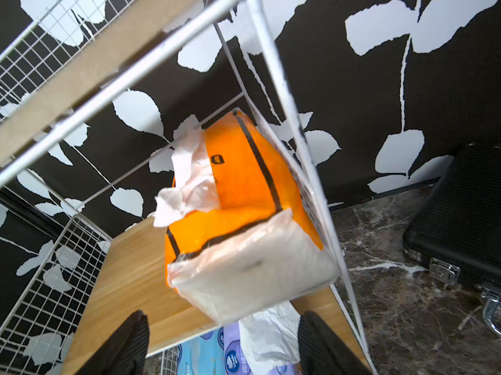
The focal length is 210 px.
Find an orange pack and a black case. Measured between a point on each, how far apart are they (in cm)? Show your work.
Orange pack: at (258, 190), depth ≈ 12.5 cm
Black case: at (469, 229), depth ≈ 27.7 cm
Difference across the image ≈ 30.4 cm
Depth difference = 27.7 - 12.5 = 15.2 cm
Distance = √(difference across the image² + depth difference²) = √(30.4² + 15.2²) = 34.0 cm
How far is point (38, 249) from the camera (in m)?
0.637
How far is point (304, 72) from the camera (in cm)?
33.2
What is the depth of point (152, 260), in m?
0.265
